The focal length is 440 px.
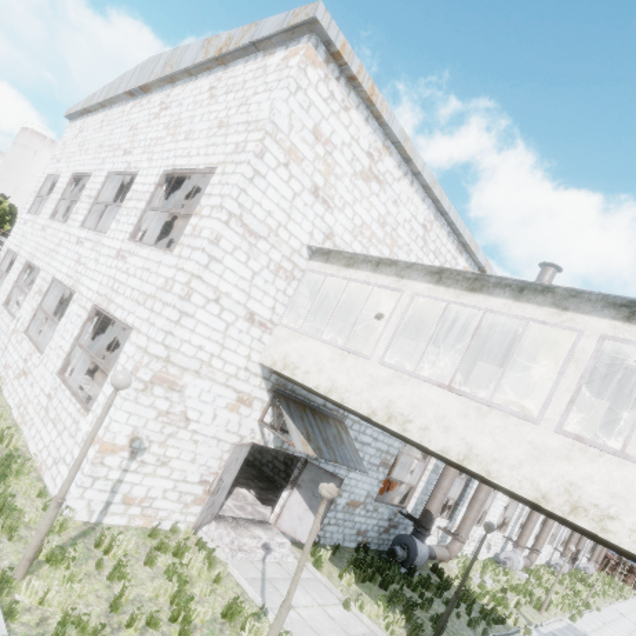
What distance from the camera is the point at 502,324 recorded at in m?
10.4

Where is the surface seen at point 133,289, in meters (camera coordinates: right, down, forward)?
(-4.33, -0.64, 10.27)

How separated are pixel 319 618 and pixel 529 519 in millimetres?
21595

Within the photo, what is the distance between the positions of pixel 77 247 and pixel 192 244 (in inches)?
277

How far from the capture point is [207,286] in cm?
922

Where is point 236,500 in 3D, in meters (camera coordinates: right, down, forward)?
(-2.50, 5.60, 12.90)

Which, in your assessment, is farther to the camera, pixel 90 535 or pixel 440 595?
pixel 440 595

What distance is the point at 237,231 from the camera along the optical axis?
9.44m

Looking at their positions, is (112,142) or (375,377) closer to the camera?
(375,377)

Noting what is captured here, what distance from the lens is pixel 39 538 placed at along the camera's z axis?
6073mm

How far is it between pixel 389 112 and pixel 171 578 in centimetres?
1134

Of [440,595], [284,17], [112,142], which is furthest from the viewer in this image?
[112,142]

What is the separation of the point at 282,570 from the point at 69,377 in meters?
12.2

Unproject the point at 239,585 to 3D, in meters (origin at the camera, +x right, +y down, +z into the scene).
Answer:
(-1.70, 5.79, 8.90)

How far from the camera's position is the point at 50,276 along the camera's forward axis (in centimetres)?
1483

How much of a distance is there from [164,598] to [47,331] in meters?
20.8

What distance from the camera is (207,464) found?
33.4 ft

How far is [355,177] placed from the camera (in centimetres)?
1135

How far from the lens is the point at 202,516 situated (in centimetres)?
971

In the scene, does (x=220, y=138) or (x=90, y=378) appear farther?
(x=90, y=378)

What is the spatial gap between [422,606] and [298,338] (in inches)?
370

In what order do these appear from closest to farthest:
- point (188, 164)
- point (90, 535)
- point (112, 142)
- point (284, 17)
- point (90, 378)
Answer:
point (90, 535)
point (284, 17)
point (188, 164)
point (112, 142)
point (90, 378)

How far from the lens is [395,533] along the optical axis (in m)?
17.1
